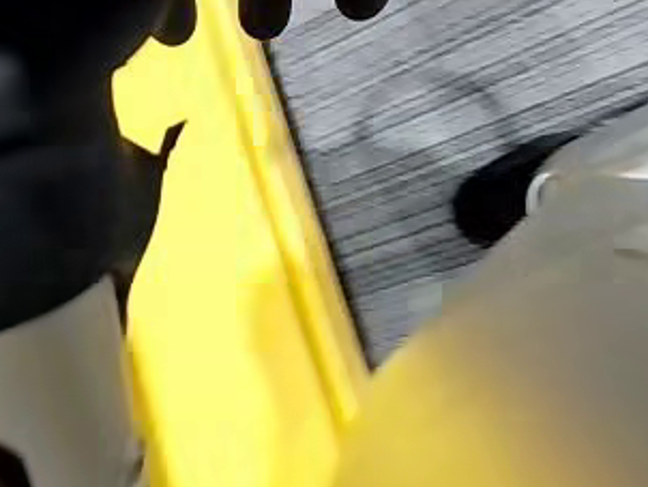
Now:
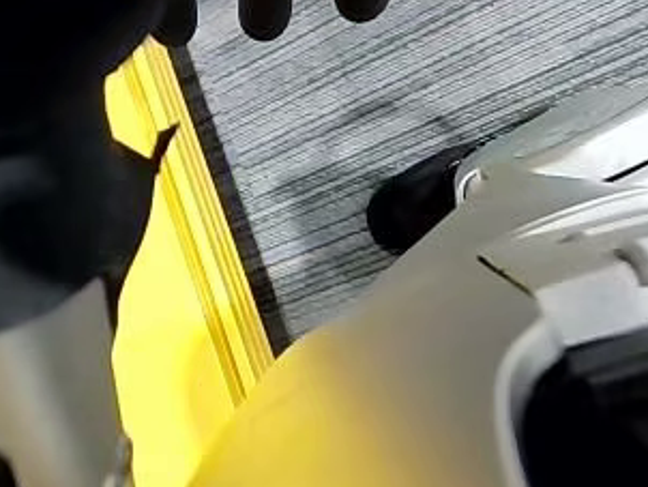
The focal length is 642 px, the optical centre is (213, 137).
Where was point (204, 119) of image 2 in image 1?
[281, 101]
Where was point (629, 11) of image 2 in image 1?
out of view
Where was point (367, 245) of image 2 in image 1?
[453, 238]
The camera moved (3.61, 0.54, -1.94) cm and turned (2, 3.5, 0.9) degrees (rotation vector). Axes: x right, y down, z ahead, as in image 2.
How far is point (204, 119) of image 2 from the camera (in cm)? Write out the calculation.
Same point in image 1: (281, 101)
Lens distortion: small
With the camera's turn undone = (281, 101) rotated by (-2, -3.5, -0.9) degrees = (241, 123)
Shift in x = 241 - 204 = 37 px
Pixels from centre = 241 - 213 = 28 px
Depth = (focal length * move right - pixels from centre * move ahead) / shift = (642 * 3.61 - 28 * (-1.94)) / 37 = (2317.62 - (-54.32)) / 37 = 2371.94 / 37 = 64.1 cm
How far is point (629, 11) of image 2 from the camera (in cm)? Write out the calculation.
Same point in image 1: out of view, so can't triangulate
Depth ~ 50.6 cm
